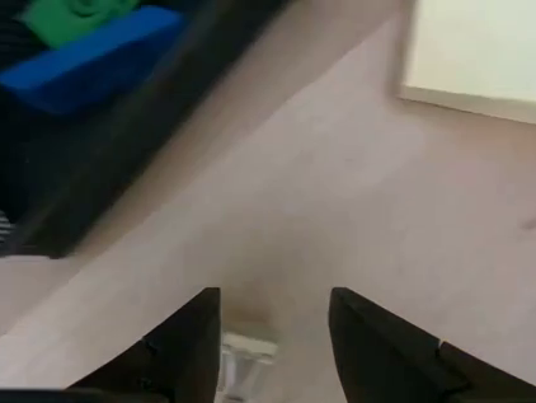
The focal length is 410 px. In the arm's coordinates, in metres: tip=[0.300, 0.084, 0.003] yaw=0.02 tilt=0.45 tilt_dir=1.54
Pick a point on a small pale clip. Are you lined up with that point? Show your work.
Small pale clip: at (241, 364)
Going straight down, the gripper lands at: (259, 301)
Gap right in the image ≈ -0.005 m
Gap up in the image ≈ -0.018 m
Image right, in the arm's axes = (cos(yaw), sin(yaw)) = (cos(0.02), sin(0.02)) = (1.000, 0.020)
Image up, in the arm's axes = (-sin(yaw), cos(yaw)) = (-0.020, 1.000)
Move = gap right · image right + gap up · image up = -0.005 · (1.000, 0.020) + (-0.018) · (-0.020, 1.000) = (-0.005, -0.018) m
Target = tip + move = (0.300, 0.084) + (-0.005, -0.018) = (0.295, 0.066) m
Length of the move = √((-0.005)² + (-0.018)²) = 0.019 m
Lined up (within 0.02 m)? 0.019 < 0.02, so yes
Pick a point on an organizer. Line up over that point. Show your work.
Organizer: at (33, 167)
Going straight down, the gripper lands at: (259, 301)
Gap right in the image ≈ -0.066 m
Gap up in the image ≈ 0.039 m
Image right, in the arm's axes = (cos(yaw), sin(yaw)) = (cos(0.02), sin(0.02)) = (1.000, 0.020)
Image up, in the arm's axes = (-sin(yaw), cos(yaw)) = (-0.020, 1.000)
Move = gap right · image right + gap up · image up = -0.066 · (1.000, 0.020) + 0.039 · (-0.020, 1.000) = (-0.067, 0.038) m
Target = tip + move = (0.300, 0.084) + (-0.067, 0.038) = (0.233, 0.122) m
Length of the move = √((-0.067)² + 0.038²) = 0.077 m
Lined up before the move (within 0.02 m)? 0.077 ≥ 0.02, so no
